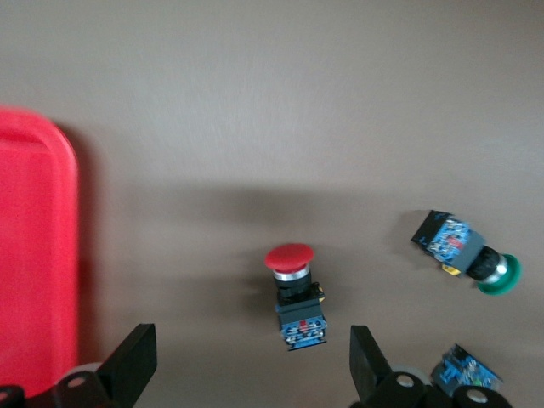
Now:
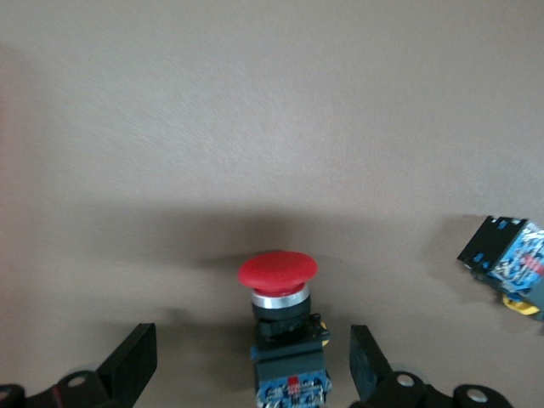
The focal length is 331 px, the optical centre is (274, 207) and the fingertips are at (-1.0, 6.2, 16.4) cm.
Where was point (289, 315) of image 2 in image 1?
[298, 284]
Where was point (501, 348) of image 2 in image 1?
[445, 298]
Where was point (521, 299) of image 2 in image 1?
[450, 265]
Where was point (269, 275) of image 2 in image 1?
[283, 260]
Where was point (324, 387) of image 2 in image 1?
[322, 326]
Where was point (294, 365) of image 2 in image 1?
[303, 313]
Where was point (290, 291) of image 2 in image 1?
[297, 270]
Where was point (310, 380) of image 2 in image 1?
[313, 322]
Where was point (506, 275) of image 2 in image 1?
[437, 251]
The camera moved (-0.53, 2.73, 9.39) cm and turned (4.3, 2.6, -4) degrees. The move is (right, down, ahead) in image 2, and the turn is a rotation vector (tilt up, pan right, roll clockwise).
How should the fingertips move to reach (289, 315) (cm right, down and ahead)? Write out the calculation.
Match in image 1: (298, 284)
Lens distortion: small
Corrected for the turn = (298, 284) rotated by (-4.3, -2.6, 4) degrees = (277, 312)
Shift in x = 277 - 289 = -12 px
Pixels from centre = 277 - 274 = 3 px
Depth = (focal length · move right - pixels from centre · move ahead) / shift = (331 · (-0.53) - 3 · 9.39) / (-12) = (-175.43 - 28.17) / (-12) = -203.6 / (-12) = 17.0 cm
Right of the camera = (x - centre x) · depth / focal length = (289 - 274) · 17.0 / 331 = 0.8 cm
Down from the camera = (y - centre y) · depth / focal length = (315 - 207) · 17.0 / 331 = 5.5 cm
From the fingertips = (right, down, depth) - fingertips = (0.8, 5.5, 17.0) - (-1.0, 6.2, 16.4) = (1.8, -0.7, 0.6) cm
Would the fingertips close on that exact spot? maybe
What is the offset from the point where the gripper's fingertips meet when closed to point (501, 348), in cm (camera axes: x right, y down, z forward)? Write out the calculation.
Match in image 1: (445, 298)
Lens distortion: small
Corrected for the turn = (445, 298) rotated by (-4.3, -2.6, 4) degrees = (423, 334)
Shift in x = 423 - 501 = -78 px
Pixels from centre = 423 - 274 = 149 px
Depth = (focal length · move right - pixels from centre · move ahead) / shift = (331 · (-0.53) - 149 · 9.39) / (-78) = (-175.43 - 1399.11) / (-78) = -1574.54 / (-78) = 20.2 cm
Right of the camera ≈ 14.0 cm
Down from the camera ≈ 8.7 cm
From the fingertips = (right, down, depth) - fingertips = (14.0, 8.7, 20.2) - (-1.0, 6.2, 16.4) = (15.0, 2.5, 3.8) cm
Would the fingertips close on that exact spot? no
